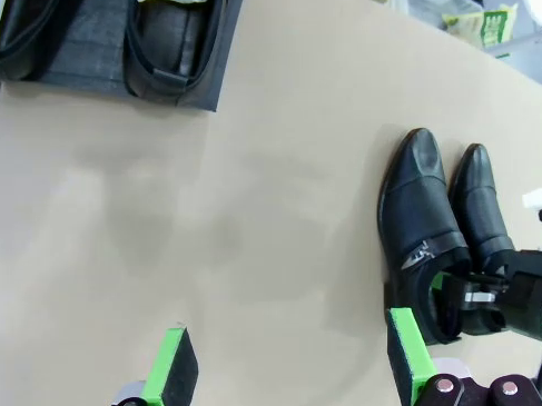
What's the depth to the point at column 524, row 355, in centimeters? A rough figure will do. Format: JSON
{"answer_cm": 65}
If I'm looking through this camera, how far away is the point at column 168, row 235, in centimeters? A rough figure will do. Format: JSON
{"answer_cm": 41}
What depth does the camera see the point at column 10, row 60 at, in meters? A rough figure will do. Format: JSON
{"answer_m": 0.22}
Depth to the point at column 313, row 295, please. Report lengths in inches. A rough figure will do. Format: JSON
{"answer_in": 19}
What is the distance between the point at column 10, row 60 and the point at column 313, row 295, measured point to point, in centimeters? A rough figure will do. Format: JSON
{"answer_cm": 40}
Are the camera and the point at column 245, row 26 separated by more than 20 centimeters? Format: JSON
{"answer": true}
